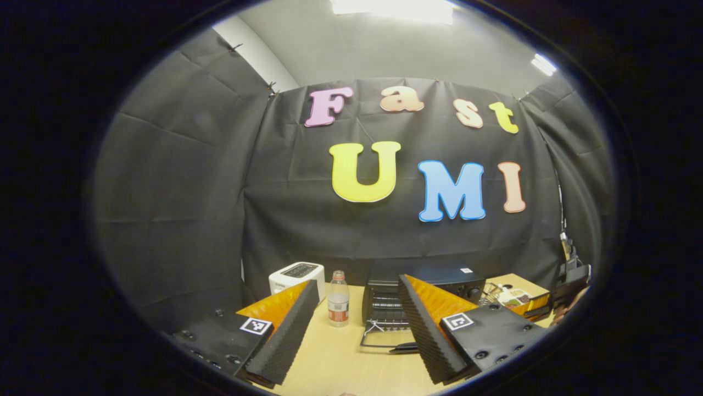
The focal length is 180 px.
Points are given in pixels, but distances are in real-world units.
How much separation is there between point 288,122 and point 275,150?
0.231 m

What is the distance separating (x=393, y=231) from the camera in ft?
2.503

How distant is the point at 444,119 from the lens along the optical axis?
31.53 inches

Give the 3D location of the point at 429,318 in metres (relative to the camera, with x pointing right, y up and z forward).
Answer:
(0.044, -0.075, 0.071)

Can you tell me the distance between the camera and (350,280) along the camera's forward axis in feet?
2.518

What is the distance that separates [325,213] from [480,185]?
31.66 inches

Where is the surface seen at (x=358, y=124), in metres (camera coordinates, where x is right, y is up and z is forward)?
(0.033, 0.479, 0.874)

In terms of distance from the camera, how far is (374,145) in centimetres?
83.8

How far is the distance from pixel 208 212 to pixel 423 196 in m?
0.991

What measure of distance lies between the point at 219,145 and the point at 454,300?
102.8cm

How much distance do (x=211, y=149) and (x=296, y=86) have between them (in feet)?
6.344

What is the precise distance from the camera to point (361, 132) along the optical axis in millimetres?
865

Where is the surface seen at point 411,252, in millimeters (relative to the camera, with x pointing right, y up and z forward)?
(270, -264, 738)

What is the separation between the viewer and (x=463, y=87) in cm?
79.9

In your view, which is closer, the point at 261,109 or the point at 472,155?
the point at 472,155

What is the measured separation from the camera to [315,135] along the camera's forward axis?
0.897 meters

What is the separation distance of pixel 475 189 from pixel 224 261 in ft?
4.279

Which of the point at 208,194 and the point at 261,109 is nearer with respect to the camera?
the point at 208,194

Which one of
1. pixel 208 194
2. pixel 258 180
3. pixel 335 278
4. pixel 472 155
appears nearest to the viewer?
pixel 335 278

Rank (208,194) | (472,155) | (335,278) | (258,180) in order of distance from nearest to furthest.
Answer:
(335,278), (208,194), (472,155), (258,180)

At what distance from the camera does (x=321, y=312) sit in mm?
501

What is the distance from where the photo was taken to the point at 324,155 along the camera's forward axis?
868 mm

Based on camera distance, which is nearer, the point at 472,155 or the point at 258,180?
the point at 472,155
